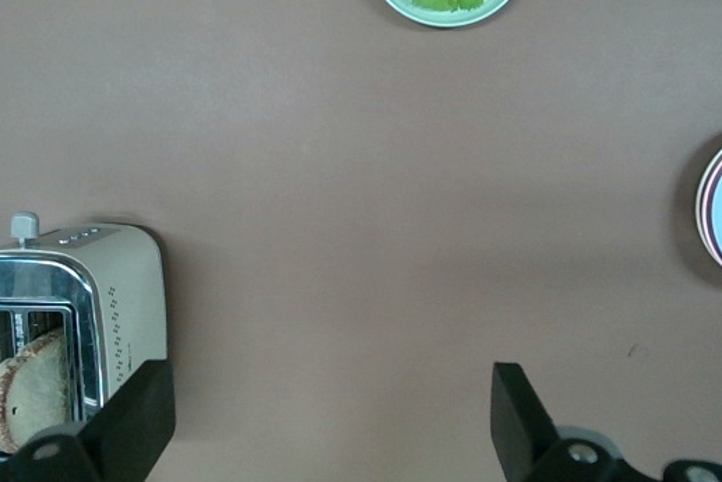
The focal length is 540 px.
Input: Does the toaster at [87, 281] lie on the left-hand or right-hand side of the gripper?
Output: The toaster at [87, 281]? left.
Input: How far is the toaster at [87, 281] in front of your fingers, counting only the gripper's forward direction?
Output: The toaster at [87, 281]: 0.355 m.
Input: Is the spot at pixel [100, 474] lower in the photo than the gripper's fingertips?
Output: Yes.
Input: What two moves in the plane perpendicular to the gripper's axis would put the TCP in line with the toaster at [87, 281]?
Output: It's 0.261 m left and 0.058 m down in the gripper's frame.
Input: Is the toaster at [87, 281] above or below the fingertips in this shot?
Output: In the shot, the toaster at [87, 281] is above the fingertips.
